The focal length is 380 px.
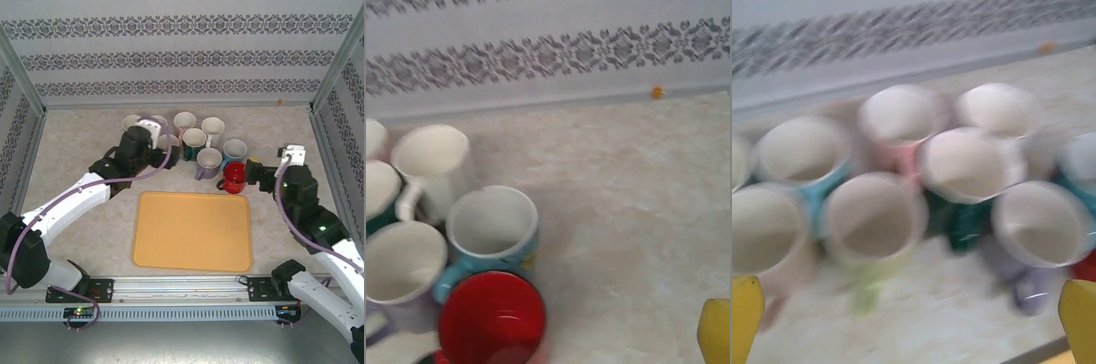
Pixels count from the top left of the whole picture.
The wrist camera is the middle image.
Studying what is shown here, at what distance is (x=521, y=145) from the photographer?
0.57 meters

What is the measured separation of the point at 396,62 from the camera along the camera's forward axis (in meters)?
0.59

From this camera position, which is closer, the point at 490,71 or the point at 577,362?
the point at 577,362

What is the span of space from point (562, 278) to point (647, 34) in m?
0.40

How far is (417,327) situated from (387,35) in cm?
43.3

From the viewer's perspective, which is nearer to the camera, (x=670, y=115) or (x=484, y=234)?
(x=484, y=234)

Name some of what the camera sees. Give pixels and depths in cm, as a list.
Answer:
- lilac mug (397,274): 38.5 cm
- blue mug (491,224): 38.2 cm

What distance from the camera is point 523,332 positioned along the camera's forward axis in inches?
14.17

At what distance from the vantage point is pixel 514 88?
0.64 m

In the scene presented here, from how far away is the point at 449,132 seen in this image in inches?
16.64

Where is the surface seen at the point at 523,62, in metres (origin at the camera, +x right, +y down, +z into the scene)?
(-0.039, -0.194, 0.605)

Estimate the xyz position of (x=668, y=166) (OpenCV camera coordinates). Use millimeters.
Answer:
(160, -21, 519)

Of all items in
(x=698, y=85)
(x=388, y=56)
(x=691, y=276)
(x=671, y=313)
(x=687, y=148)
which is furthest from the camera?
(x=698, y=85)

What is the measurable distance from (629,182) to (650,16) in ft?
0.84

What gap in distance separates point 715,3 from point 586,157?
0.29 m

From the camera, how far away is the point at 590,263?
0.42m

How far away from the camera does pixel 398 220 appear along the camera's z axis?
37.8cm

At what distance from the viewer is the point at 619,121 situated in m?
0.59
